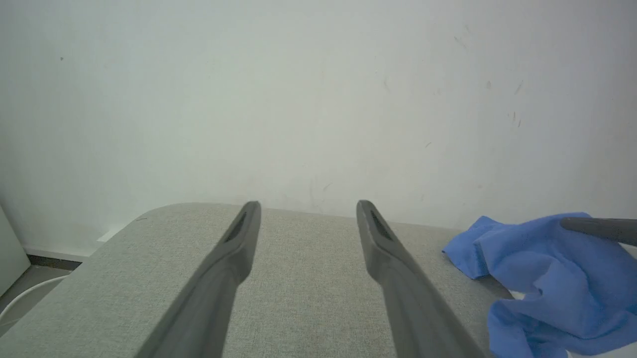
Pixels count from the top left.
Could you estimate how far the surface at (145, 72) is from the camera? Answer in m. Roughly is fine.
roughly 0.48 m
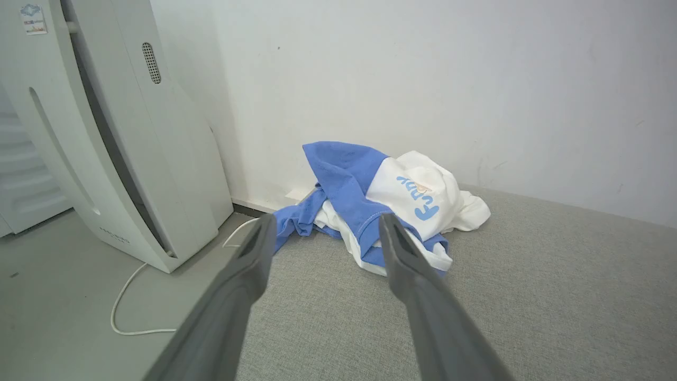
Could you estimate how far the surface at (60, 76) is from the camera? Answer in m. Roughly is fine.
roughly 0.47 m
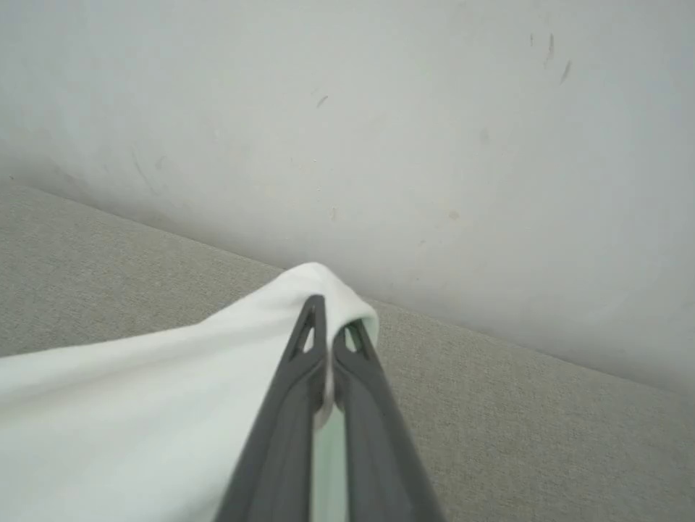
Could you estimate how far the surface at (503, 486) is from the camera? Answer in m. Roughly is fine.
roughly 0.21 m
